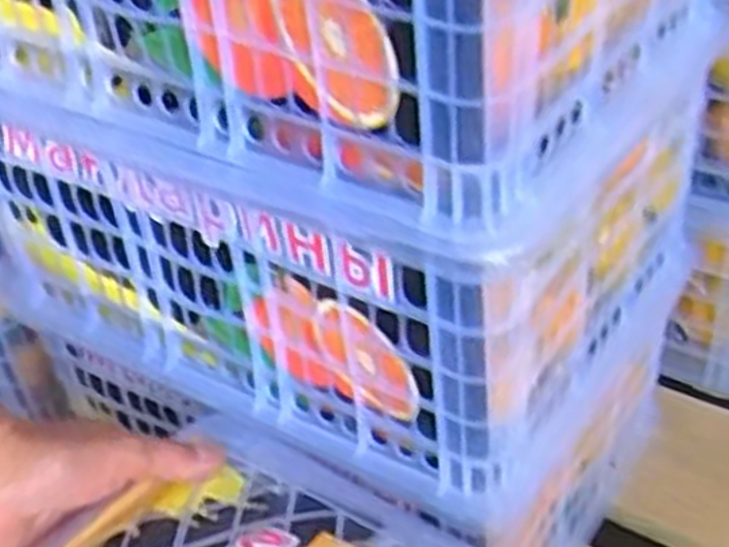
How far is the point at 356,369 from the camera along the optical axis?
0.50 metres

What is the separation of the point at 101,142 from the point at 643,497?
0.47m

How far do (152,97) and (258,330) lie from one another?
0.453ft

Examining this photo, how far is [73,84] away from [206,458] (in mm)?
216

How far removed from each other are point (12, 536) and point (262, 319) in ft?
0.54

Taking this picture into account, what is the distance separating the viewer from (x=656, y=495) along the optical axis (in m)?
0.72

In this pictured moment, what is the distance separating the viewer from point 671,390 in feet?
2.62

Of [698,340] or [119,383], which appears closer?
[119,383]

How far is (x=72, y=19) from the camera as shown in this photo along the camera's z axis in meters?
0.49

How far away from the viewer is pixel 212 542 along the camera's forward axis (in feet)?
1.64

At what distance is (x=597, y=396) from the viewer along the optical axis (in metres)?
0.60

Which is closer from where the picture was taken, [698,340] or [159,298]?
[159,298]

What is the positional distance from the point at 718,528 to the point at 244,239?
423 millimetres

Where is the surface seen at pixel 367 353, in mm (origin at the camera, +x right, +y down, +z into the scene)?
(2, 40, 487)

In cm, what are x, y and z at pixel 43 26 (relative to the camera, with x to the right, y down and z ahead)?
(-16.2, -12.6, 50.8)

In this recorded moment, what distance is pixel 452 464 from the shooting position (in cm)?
50.0

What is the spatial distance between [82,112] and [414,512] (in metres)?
0.28

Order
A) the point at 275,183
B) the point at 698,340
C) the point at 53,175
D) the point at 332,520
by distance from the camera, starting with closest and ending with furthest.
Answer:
the point at 275,183 → the point at 332,520 → the point at 53,175 → the point at 698,340

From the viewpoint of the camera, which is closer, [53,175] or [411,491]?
[411,491]

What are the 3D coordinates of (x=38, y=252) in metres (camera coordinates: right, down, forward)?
(-0.208, -0.013, 0.642)

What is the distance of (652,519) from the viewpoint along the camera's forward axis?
0.71 m

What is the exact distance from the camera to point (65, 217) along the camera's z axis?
1.966ft

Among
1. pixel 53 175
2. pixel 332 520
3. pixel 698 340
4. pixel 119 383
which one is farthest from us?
pixel 698 340
